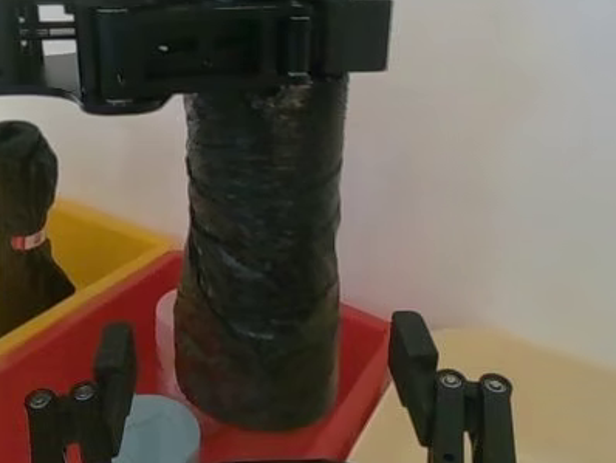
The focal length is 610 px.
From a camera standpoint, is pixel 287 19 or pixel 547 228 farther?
pixel 547 228

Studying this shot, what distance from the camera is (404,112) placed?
0.36 m

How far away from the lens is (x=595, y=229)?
0.34 metres

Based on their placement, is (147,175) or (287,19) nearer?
(287,19)

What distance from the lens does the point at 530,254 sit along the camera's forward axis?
36.6 centimetres

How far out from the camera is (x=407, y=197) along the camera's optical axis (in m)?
0.39

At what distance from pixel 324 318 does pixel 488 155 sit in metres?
0.20

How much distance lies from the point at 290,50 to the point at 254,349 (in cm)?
9.1

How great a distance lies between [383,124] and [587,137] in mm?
109

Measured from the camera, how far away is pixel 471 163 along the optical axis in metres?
0.36

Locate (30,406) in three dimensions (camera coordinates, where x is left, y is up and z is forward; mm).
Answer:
(66, -42, 140)

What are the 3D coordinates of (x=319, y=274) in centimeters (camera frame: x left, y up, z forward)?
(-0.3, -1.3, 18.4)

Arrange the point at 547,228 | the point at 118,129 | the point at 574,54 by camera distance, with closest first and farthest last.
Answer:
the point at 574,54, the point at 547,228, the point at 118,129

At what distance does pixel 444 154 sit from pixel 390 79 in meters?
0.05

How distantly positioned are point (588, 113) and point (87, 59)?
0.27 meters

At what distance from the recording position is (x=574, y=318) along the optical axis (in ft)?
1.21

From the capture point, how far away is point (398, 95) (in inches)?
14.25

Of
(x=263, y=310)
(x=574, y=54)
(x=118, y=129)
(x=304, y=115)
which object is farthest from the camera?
(x=118, y=129)

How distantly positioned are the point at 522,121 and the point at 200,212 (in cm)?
22.3

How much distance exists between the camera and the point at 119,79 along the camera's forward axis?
12.7 cm

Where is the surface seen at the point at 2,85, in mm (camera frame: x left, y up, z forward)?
(73, 35, 137)

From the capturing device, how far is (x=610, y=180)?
33.1cm
